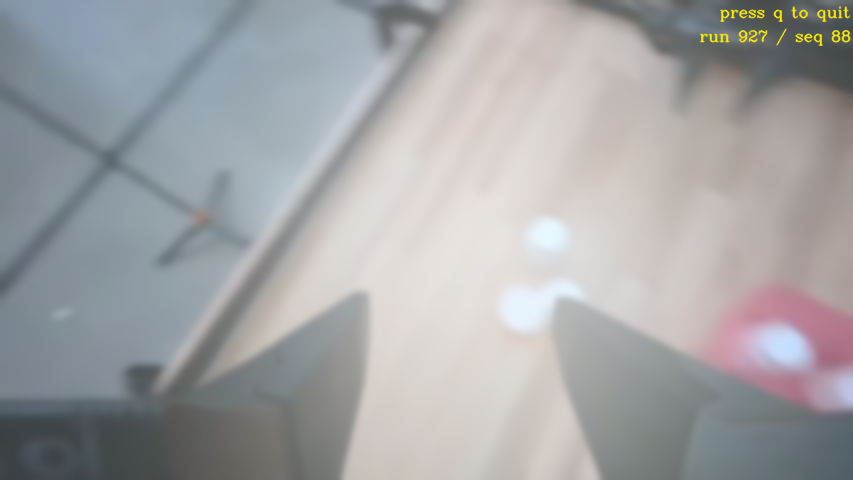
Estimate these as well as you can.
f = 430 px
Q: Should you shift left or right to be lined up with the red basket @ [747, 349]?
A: right
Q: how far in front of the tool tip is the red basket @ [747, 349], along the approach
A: 25.4 centimeters
